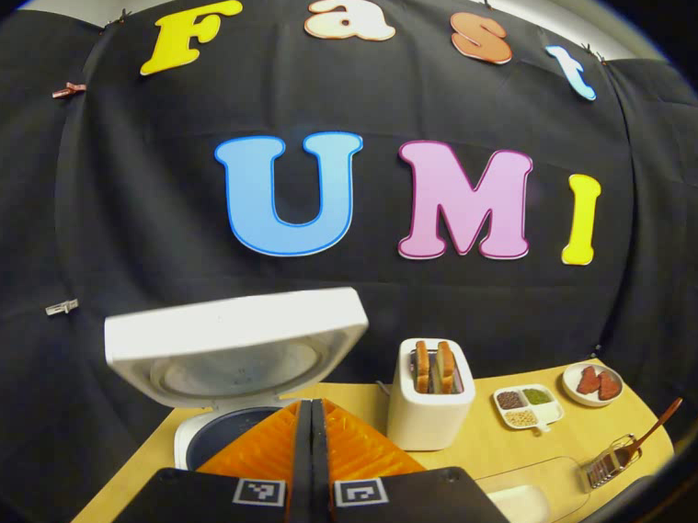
[request] How far is the white rice cooker located at (x=203, y=434) from where the picture was taken? Roughly is fine.
[reply] Measured from the camera, the white rice cooker located at (x=203, y=434) is 292 mm away.
[request] How far is pixel (x=203, y=267) from where the picture was taken? Roughly is fine.
[reply] Measured from the camera, pixel (x=203, y=267) is 640 mm away.
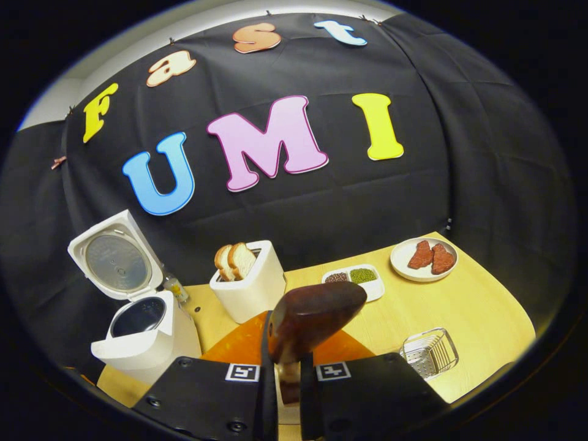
[request] How far is pixel (x=165, y=345) from where the picture was taken? Roughly is fine.
[reply] Measured from the camera, pixel (x=165, y=345) is 222 mm away.
[request] How far is the wooden spoon located at (x=314, y=315) from where the picture was taken? Roughly is fine.
[reply] Measured from the camera, the wooden spoon located at (x=314, y=315) is 60 mm away.
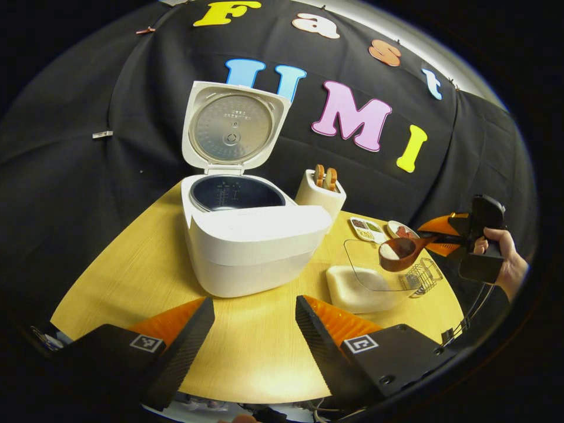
[request] How far is the white toaster located at (x=321, y=197) from where the picture was taken? Roughly is fine.
[reply] Measured from the camera, the white toaster located at (x=321, y=197) is 523 mm away.
[request] How far is the white rice cooker located at (x=252, y=240) from where the picture was taken? Roughly is fine.
[reply] Measured from the camera, the white rice cooker located at (x=252, y=240) is 227 mm away.
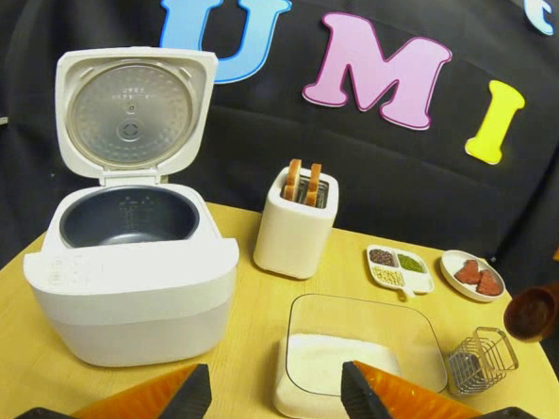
[request] How far is the rice cooker located at (x=131, y=288) from where the picture was taken? Roughly is fine.
[reply] Measured from the camera, the rice cooker located at (x=131, y=288) is 233 mm away.
[request] How far is pixel (x=382, y=297) from where the picture was taken? Roughly is fine.
[reply] Measured from the camera, pixel (x=382, y=297) is 558 mm away.
